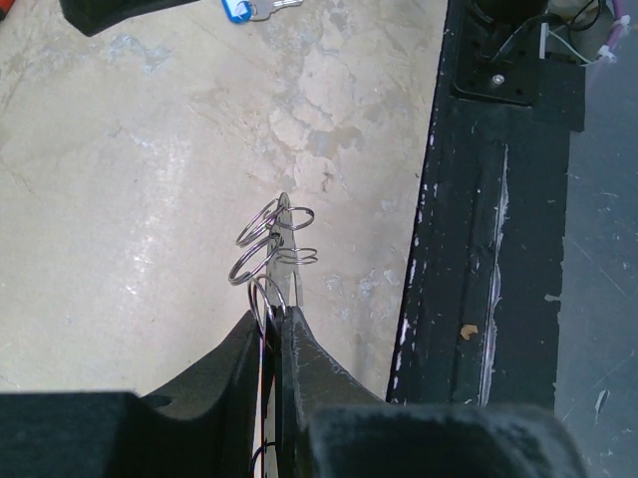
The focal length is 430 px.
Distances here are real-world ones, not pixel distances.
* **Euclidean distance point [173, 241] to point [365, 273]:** 14.9 cm
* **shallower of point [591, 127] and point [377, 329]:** point [377, 329]
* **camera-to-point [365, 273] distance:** 32.9 cm
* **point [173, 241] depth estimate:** 32.7 cm
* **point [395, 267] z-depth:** 33.2 cm
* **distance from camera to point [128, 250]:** 32.3 cm
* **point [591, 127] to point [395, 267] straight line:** 20.7 cm
